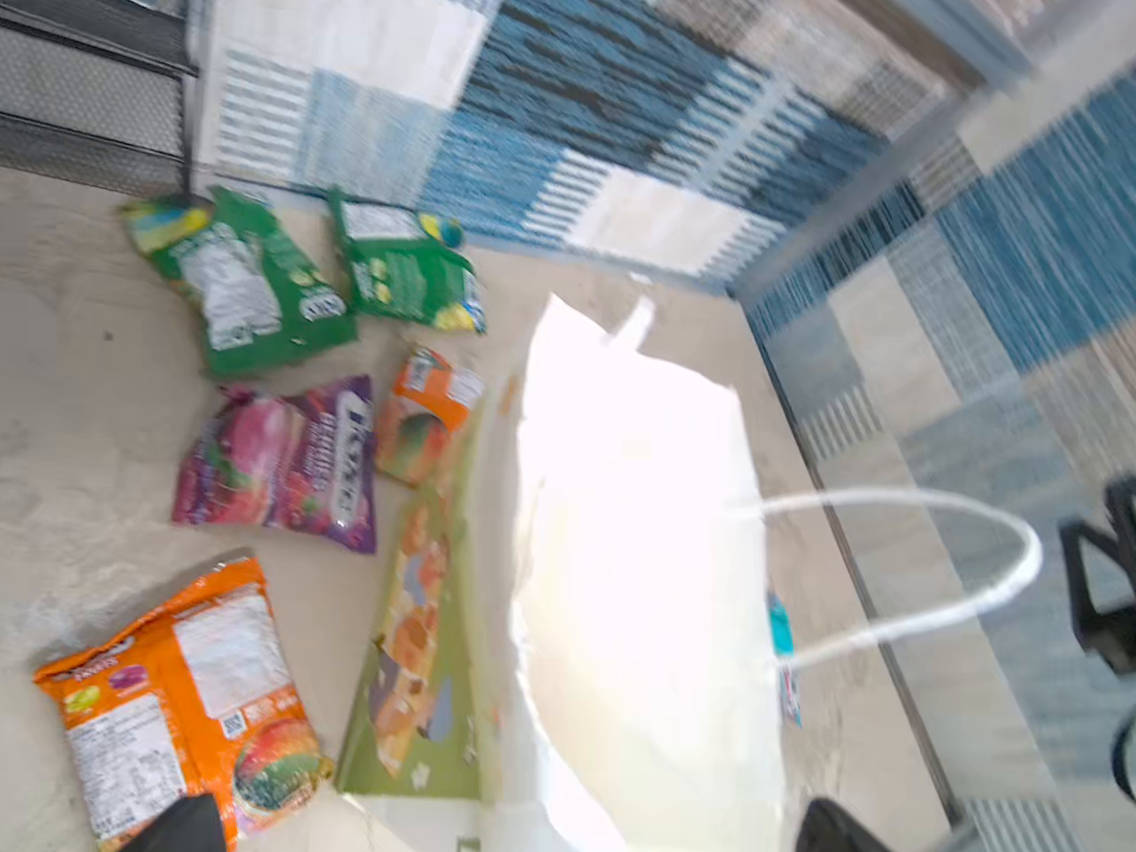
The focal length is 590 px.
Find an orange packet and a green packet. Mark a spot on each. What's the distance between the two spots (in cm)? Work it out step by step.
Orange packet: pixel (180, 706), depth ≈ 34.7 cm
Green packet: pixel (410, 275), depth ≈ 56.3 cm
Difference in the image plane ≈ 32.4 cm
Depth difference = 56.3 - 34.7 = 21.6 cm
Straight-line distance = sqrt(difference in the image plane^2 + depth difference^2) = sqrt(32.4^2 + 21.6^2) = 38.9 cm
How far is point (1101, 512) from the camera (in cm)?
61.2
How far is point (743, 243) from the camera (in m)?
0.865
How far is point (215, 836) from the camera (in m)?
0.094
